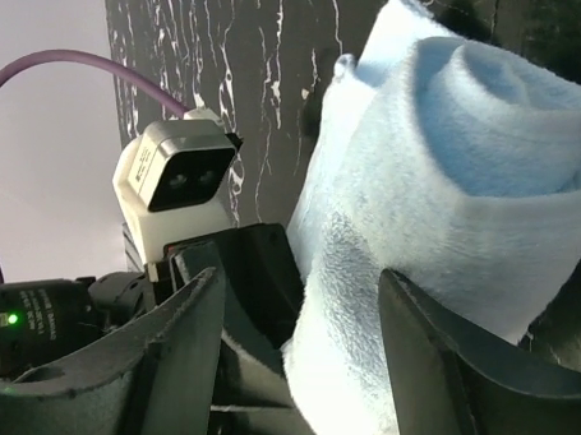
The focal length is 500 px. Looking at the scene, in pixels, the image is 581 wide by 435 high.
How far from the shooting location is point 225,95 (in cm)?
34.7

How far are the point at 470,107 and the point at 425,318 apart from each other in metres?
0.051

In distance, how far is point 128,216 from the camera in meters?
0.260

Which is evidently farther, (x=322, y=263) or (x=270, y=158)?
(x=270, y=158)

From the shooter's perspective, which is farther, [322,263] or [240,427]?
[240,427]

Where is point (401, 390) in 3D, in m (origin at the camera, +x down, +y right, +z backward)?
(0.041, 0.026, -0.118)

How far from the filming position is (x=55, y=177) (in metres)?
0.691

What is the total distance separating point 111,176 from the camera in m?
0.727

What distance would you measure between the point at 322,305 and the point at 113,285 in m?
0.183

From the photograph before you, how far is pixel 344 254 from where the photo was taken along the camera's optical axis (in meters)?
0.151

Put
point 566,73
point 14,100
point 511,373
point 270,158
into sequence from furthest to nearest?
point 14,100
point 270,158
point 566,73
point 511,373

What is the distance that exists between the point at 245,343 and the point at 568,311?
131 millimetres

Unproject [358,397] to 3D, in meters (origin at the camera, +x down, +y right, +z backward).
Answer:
(0.066, 0.025, -0.182)

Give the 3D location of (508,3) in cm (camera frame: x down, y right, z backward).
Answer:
(-6.5, 6.6, -14.8)

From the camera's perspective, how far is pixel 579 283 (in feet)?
0.471

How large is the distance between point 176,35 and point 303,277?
25.6cm

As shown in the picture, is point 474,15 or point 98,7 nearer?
point 474,15

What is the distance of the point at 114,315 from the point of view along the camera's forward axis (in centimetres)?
29.2

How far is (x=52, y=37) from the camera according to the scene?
64.1cm

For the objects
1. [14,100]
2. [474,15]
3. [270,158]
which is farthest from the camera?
[14,100]

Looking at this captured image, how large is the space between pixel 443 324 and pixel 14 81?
2.241ft

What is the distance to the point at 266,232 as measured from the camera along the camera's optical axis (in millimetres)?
267

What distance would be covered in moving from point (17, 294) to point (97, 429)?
23.4 centimetres
